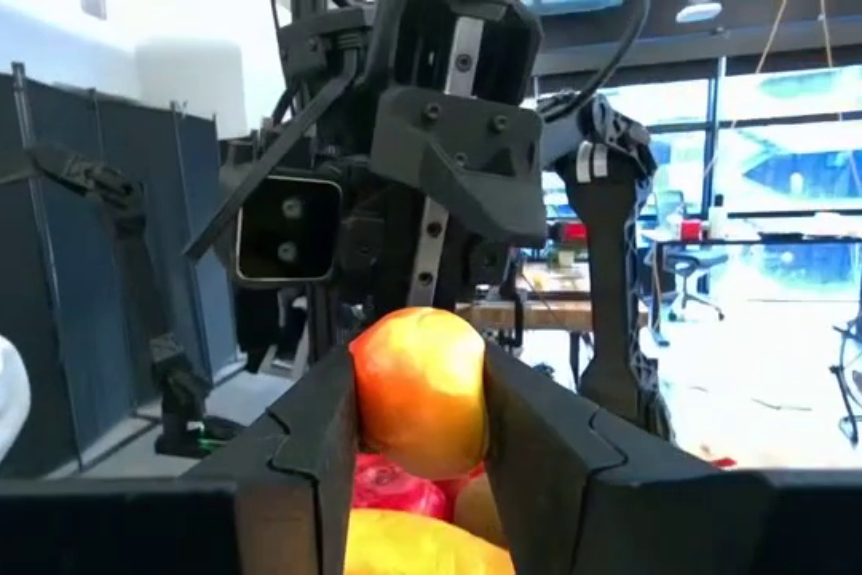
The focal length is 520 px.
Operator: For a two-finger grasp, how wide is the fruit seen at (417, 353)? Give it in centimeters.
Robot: Approximately 2.0 centimeters.
